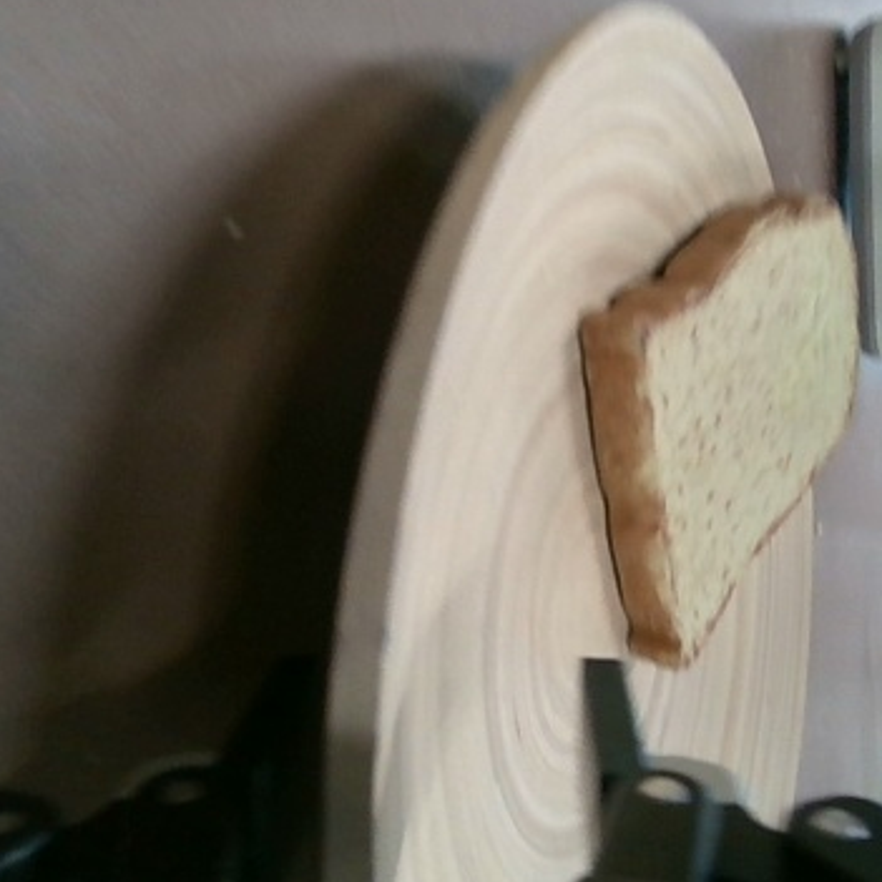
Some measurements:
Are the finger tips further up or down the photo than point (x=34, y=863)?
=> up
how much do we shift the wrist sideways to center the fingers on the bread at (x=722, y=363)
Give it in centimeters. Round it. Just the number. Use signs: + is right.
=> 7
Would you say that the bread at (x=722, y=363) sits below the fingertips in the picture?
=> no
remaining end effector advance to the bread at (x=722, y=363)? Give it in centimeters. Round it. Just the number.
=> 13
